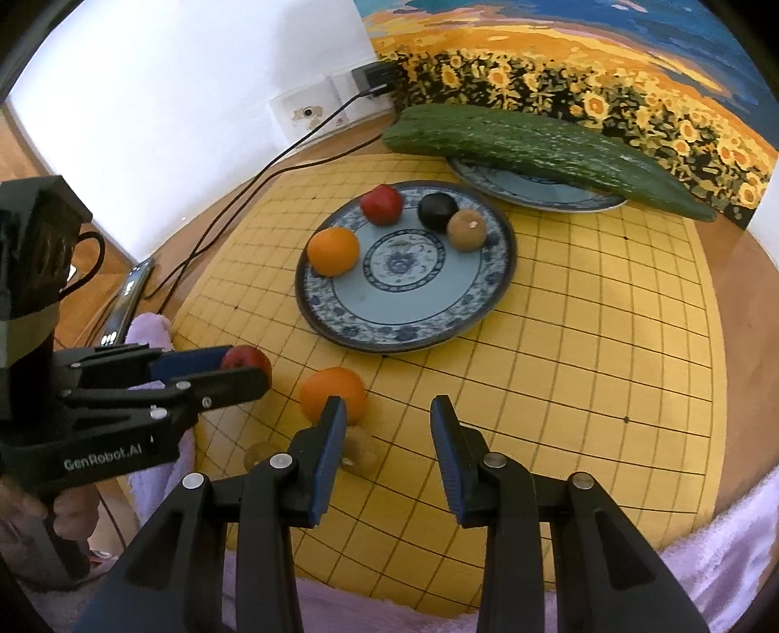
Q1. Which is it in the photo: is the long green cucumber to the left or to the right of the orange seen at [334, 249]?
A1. Right.

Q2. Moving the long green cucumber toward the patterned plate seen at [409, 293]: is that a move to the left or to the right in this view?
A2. Left.

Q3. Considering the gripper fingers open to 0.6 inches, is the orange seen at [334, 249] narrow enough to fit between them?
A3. No.

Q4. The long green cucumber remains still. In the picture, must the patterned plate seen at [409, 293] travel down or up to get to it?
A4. Up.

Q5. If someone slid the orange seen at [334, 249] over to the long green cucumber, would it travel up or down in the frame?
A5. Up.

